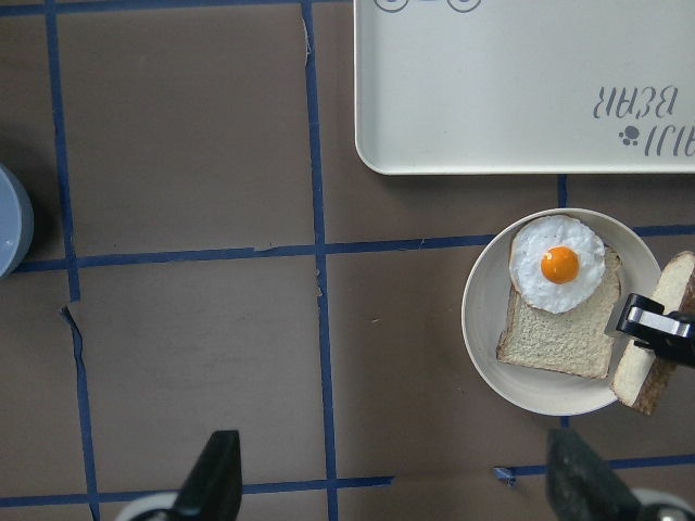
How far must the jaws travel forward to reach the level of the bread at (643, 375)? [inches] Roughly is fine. 8
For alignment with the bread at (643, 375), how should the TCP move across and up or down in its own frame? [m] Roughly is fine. 0.20 to the right, then 0.04 down
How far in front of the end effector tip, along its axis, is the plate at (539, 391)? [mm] 329
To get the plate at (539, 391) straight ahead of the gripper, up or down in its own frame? down
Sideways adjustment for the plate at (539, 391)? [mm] 175 to the right
